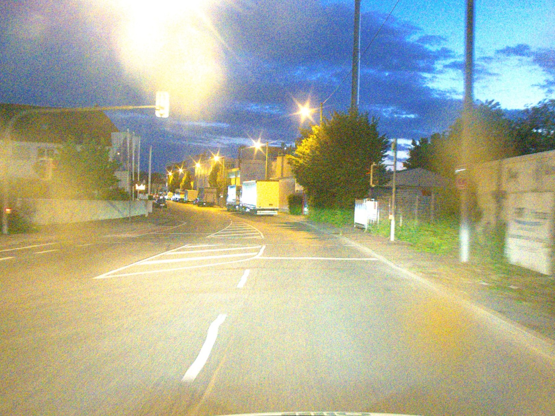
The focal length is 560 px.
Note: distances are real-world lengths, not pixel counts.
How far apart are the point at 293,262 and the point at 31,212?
15982 millimetres

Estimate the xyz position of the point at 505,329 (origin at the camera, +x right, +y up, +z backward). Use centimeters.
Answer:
(300, -152, -729)

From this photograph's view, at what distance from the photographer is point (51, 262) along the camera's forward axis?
601 inches

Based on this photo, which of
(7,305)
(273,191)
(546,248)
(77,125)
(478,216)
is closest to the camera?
(7,305)

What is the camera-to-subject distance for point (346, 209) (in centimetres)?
3887

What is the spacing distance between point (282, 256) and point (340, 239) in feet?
33.2

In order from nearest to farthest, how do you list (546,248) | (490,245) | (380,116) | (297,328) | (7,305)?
(297,328) → (7,305) → (546,248) → (490,245) → (380,116)

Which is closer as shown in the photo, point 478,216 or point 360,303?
point 360,303

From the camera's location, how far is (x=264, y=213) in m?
63.6

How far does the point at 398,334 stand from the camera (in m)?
7.03

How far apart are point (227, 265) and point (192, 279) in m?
3.09

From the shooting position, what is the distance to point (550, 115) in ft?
120

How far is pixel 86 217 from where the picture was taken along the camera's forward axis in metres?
33.1

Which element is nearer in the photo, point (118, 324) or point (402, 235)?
point (118, 324)

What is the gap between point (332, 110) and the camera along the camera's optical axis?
39309 millimetres

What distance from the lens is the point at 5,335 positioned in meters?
6.77

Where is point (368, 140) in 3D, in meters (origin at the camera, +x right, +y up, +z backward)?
(6.33, 4.46, -38.58)

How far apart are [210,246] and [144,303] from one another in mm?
13527

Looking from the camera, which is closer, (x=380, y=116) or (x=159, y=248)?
(x=159, y=248)

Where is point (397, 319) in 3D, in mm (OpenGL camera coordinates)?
(1718, -1518, -7976)

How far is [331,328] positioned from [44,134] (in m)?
66.0

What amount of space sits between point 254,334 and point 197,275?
6.24 m

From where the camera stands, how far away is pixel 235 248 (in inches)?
850
